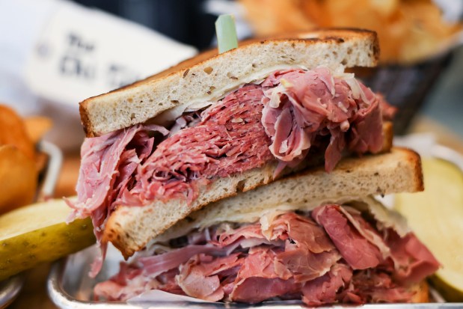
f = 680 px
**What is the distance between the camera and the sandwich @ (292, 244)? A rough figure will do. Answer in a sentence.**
Relative to the camera, the sandwich @ (292, 244) sits at a depth of 24 cm.

